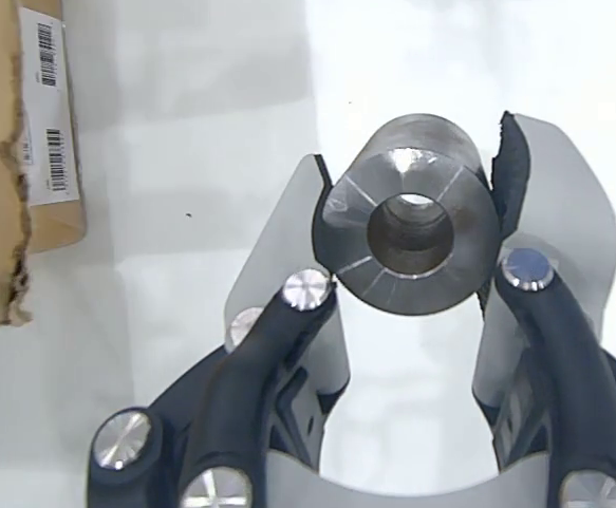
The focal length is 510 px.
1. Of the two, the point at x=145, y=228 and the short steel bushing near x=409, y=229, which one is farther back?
the point at x=145, y=228
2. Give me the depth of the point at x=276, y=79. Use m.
about 0.269 m
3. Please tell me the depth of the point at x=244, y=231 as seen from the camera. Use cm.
about 29.2 cm
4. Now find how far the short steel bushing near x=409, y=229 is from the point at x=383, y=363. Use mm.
about 190 mm
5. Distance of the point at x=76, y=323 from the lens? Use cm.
about 33.3 cm
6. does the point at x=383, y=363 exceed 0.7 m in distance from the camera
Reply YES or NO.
NO
